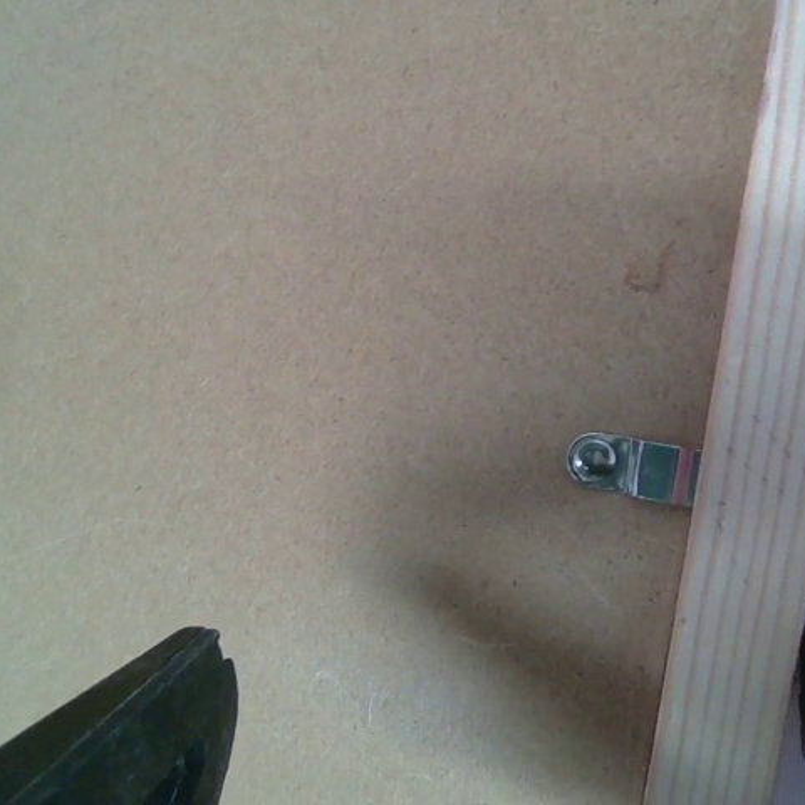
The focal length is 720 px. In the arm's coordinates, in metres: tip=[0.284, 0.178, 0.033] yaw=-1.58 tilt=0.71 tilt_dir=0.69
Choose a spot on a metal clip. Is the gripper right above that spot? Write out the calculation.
Metal clip: pixel (631, 465)
Spot straight below the gripper: (559, 629)
Offset right in the picture ≈ 0.014 m
Offset up in the picture ≈ 0.026 m
Picture right, in the arm's axes = (cos(yaw), sin(yaw)) = (cos(-1.58), sin(-1.58)) = (-0.009, -1.000)
Picture up, in the arm's axes = (-sin(yaw), cos(yaw)) = (1.000, -0.009)
Move = offset right × picture right + offset up × picture up = 0.014 × (-0.009, -1.000) + 0.026 × (1.000, -0.009) = (0.026, -0.014) m
Target = tip + move = (0.284, 0.178) + (0.026, -0.014) = (0.310, 0.164) m
Length of the move = √(0.026² + (-0.014)²) = 0.030 m
Lined up (within 0.02 m)? 0.030 ≥ 0.02, so no
